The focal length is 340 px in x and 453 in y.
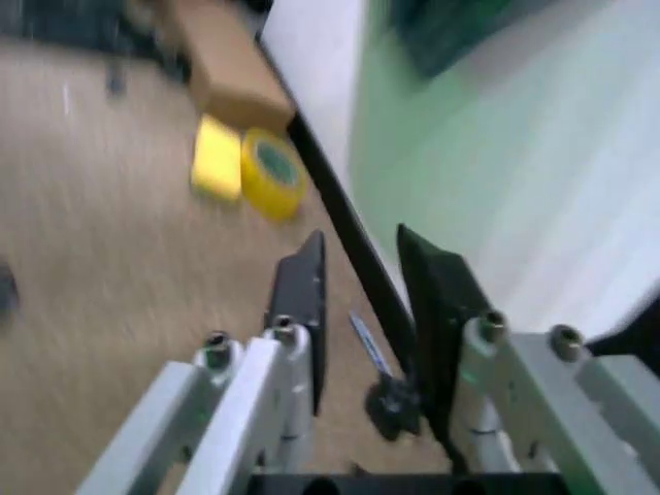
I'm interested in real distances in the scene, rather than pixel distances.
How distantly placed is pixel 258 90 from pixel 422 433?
1.715ft

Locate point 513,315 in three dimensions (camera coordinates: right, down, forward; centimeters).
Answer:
(24.4, 6.4, 43.2)

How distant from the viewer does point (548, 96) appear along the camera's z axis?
0.41 m

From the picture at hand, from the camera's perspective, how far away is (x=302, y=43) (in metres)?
0.72

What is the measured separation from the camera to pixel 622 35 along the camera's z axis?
14.37 inches

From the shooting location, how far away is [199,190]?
47.5cm

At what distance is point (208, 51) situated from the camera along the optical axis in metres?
0.60

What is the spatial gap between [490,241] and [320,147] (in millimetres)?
359

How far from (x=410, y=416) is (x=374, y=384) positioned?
0.06 meters

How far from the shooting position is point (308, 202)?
0.65 meters

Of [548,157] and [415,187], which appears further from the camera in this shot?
[415,187]

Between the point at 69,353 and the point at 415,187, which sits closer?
the point at 69,353

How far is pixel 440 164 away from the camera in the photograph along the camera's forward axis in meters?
0.51

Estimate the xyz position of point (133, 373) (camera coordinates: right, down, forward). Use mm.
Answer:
(-170, 83, 296)

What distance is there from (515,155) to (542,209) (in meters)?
0.06

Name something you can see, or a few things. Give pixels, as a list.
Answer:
- yellow tape roll (270,171)

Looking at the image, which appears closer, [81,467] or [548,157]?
[81,467]

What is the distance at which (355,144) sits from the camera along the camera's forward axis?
620mm
